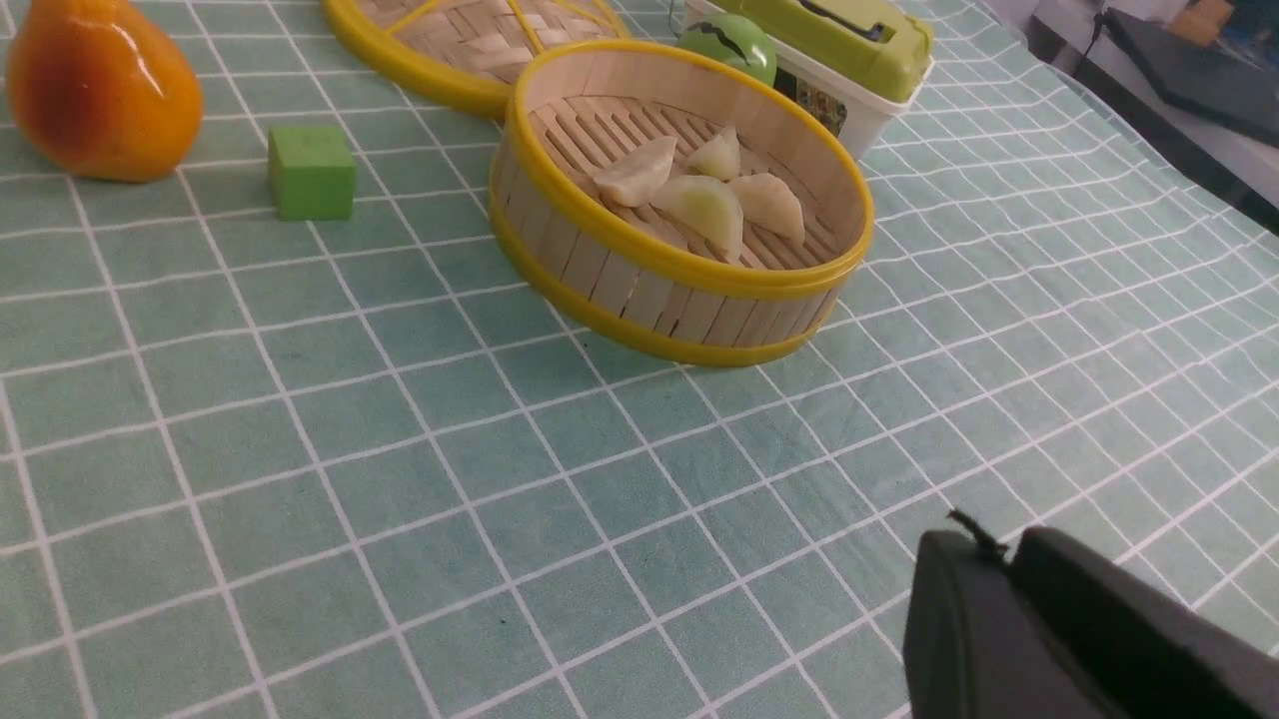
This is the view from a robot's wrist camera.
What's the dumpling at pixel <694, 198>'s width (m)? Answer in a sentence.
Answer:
Side to side, the width of the dumpling at pixel <694, 198> is about 0.031 m.
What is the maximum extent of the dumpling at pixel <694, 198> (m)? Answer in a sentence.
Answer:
At its longest, the dumpling at pixel <694, 198> measures roughly 0.052 m.
